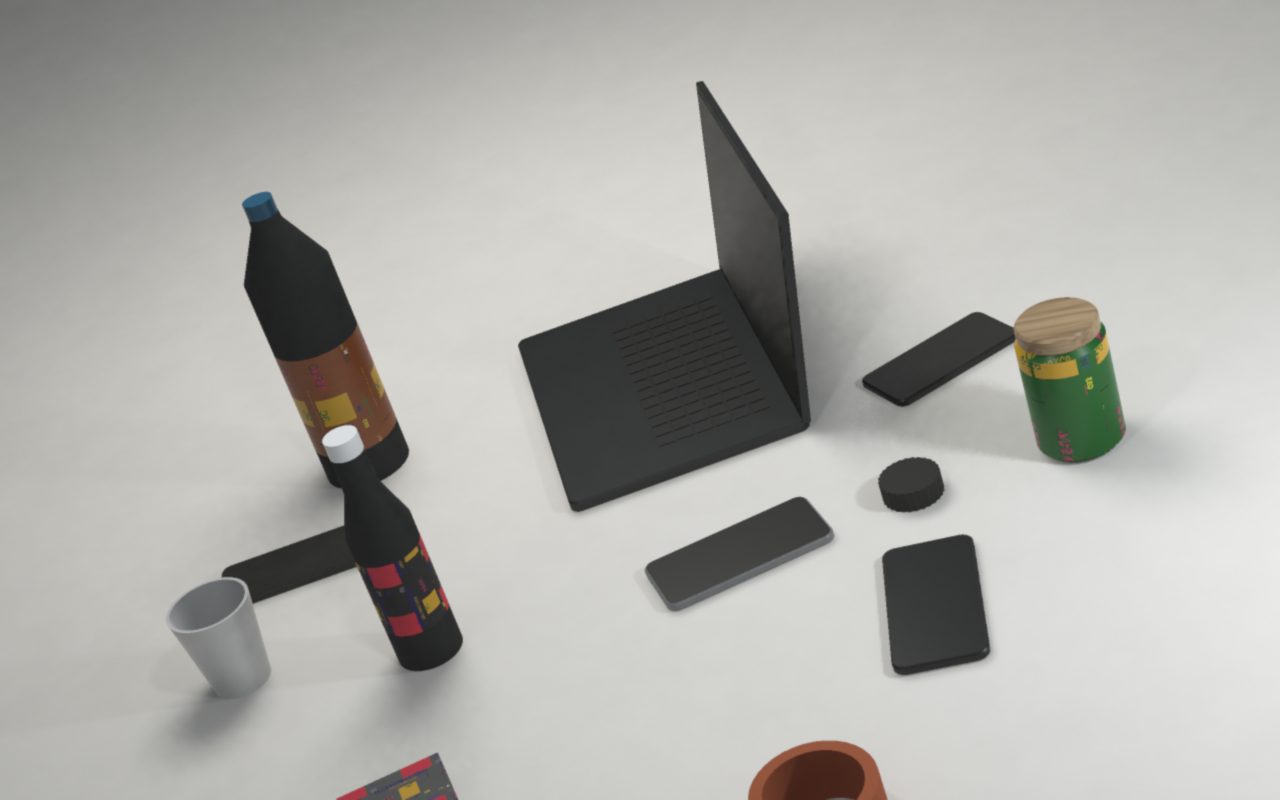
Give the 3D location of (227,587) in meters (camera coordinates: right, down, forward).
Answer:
(-0.369, 0.168, 1.959)

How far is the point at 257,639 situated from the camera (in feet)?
6.364

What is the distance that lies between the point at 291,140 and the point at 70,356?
542 mm

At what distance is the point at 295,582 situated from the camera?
2.069 m

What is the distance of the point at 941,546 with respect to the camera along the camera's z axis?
182.6 cm

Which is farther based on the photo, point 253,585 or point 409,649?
point 253,585

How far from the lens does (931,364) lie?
206.9 cm

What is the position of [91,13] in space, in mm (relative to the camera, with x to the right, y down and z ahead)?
(-964, -679, 3844)

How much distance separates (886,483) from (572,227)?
77.0 centimetres

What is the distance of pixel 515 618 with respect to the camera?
1.930 metres

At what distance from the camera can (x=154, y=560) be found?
7.196ft

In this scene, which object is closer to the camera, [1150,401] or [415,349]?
[1150,401]

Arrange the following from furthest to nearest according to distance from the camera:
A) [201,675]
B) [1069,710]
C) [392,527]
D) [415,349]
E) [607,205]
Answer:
[607,205], [415,349], [201,675], [392,527], [1069,710]

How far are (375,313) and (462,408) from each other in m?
0.294

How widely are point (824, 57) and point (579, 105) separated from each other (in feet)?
1.085

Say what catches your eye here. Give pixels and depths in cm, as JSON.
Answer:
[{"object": "phone", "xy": [934, 605], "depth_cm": 176.3}]

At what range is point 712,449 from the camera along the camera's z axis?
2047mm

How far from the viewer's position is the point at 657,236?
2479 millimetres
